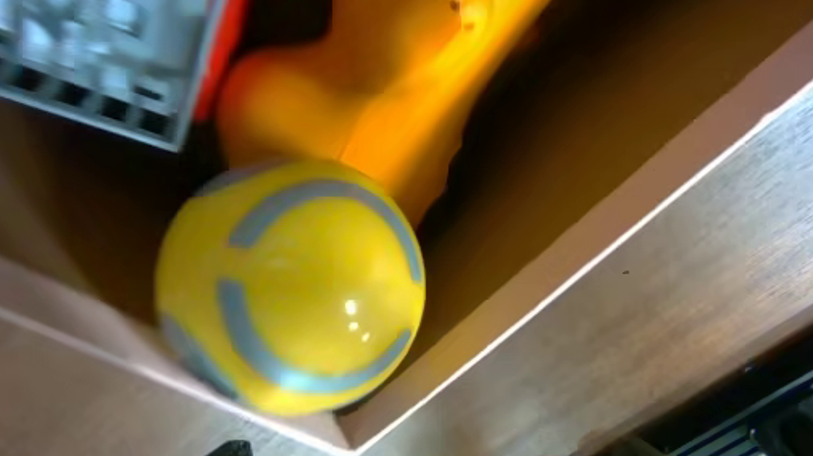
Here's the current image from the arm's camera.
- Relative to where the yellow ball is in the frame, is the orange-yellow toy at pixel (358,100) up or down?
- Up.
- I need to know whether the yellow ball is too wide for fingers that open to 0.1 meters. Is it? Write 1 for yes and 0 for no.
- 0
